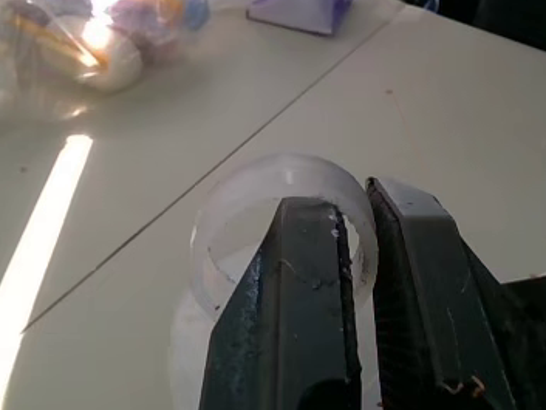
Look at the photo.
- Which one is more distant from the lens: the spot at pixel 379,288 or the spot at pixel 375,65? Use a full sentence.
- In terms of distance to the camera, between the spot at pixel 379,288 and the spot at pixel 375,65 the larger belongs to the spot at pixel 375,65.
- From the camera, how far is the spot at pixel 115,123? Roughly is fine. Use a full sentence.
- The camera depth at the spot at pixel 115,123 is 19 inches.
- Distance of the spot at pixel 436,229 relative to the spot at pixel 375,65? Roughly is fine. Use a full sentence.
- The 3D distance between the spot at pixel 375,65 and the spot at pixel 436,229 comes to 21 inches.
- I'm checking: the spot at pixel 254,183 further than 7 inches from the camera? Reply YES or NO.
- NO.
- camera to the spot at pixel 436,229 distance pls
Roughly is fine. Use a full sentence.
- Along the camera's viewing axis, the spot at pixel 436,229 is 3 inches out.
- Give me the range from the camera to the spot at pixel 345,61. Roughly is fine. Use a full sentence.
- The distance between the lens and the spot at pixel 345,61 is 23 inches.
